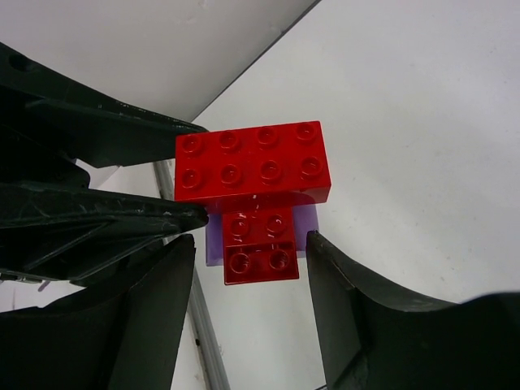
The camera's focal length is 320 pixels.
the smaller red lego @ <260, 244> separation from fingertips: 0.013m.
